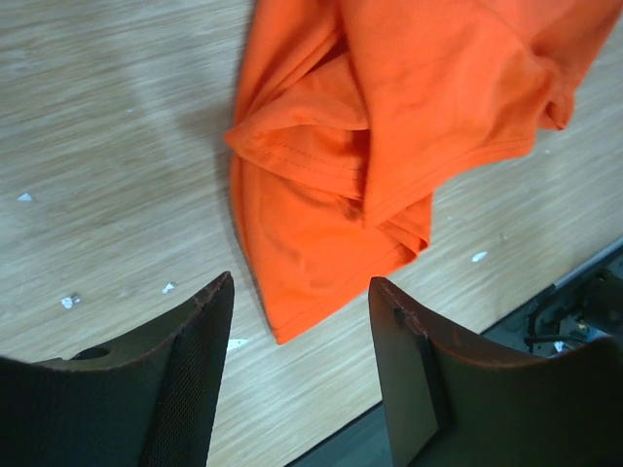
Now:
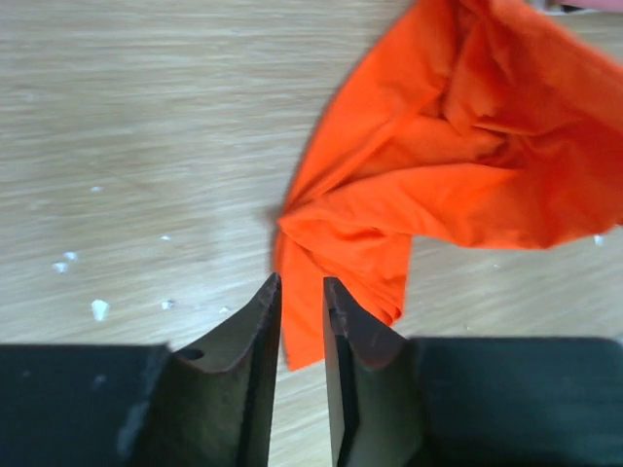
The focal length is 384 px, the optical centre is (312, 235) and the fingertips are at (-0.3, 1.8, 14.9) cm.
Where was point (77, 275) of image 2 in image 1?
out of view
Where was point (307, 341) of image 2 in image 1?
[299, 305]
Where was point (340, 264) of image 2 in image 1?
[337, 191]
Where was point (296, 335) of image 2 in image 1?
[283, 301]
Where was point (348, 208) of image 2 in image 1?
[347, 97]
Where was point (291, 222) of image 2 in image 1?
[251, 137]
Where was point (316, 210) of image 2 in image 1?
[293, 109]
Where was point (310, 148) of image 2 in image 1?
out of view
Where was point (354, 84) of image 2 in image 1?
out of view
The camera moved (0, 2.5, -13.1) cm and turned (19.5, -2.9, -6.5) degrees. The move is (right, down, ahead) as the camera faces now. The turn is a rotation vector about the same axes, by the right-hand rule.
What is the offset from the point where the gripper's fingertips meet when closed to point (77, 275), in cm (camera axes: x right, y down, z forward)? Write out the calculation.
Same point in image 1: out of view, so can't triangulate
Estimated depth ≈ 27.7 cm
Right of the camera ≈ -17.2 cm
Down from the camera ≈ 2.9 cm
Offset = (right, down, depth) - fingertips = (-17.2, 2.9, 27.7) - (-0.3, 1.8, 14.9) = (-16.9, 1.1, 12.8) cm
Between the fingers? no
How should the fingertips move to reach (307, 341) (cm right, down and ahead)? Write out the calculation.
Same point in image 1: (299, 305)
Lens distortion: small
Corrected for the turn = (299, 305) rotated by (-19.5, 2.9, 6.5) degrees = (301, 454)
Parallax in y = 454 - 341 = 113 px
Pixels from centre = 454 - 235 = 219 px
Depth = (focal length * move down - pixels from centre * move ahead) / parallax = (384 * 2.5 - 219 * (-13.1)) / 113 = (960 - (-2868.9)) / 113 = 3828.9 / 113 = 33.9 cm
Right of the camera = (x - centre x) * depth / focal length = (307 - 312) * 33.9 / 384 = -0.4 cm
Down from the camera = (y - centre y) * depth / focal length = (341 - 235) * 33.9 / 384 = 9.4 cm
Offset = (right, down, depth) - fingertips = (-0.4, 9.4, 33.9) - (-0.3, 1.8, 14.9) = (-0.1, 7.6, 19.0) cm
Between the fingers? no
